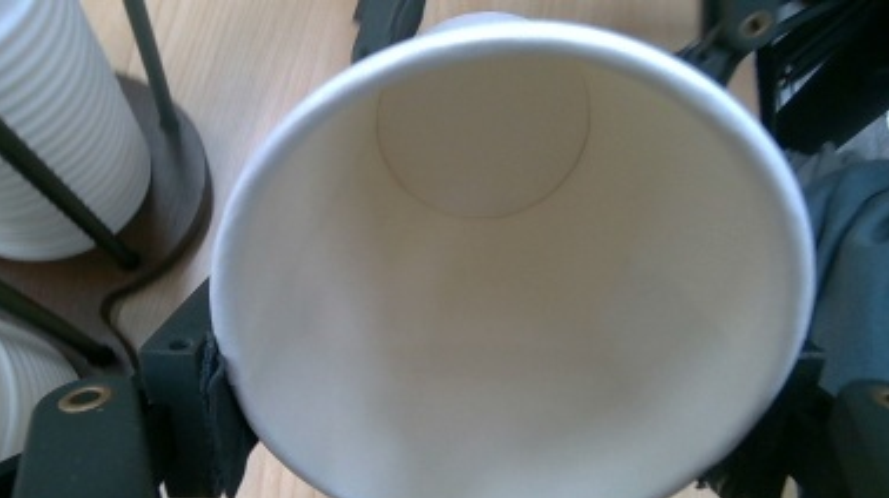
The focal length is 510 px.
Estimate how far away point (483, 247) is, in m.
0.12
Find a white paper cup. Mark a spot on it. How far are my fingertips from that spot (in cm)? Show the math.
Where the fingertips would meet: at (443, 311), depth ≈ 11.2 cm
White paper cup: at (513, 278), depth ≈ 10.7 cm
Ahead = object depth - fingertip depth = 10.7 - 11.2 = -0.5 cm
Right of the fingertips ≈ 1.4 cm
Down from the fingertips ≈ -0.7 cm
Total distance = √(ahead² + right² + down²) = √((-0.5)² + 1.4² + (-0.7)²) = 1.6 cm
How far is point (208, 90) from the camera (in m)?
0.24
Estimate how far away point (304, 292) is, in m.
0.09
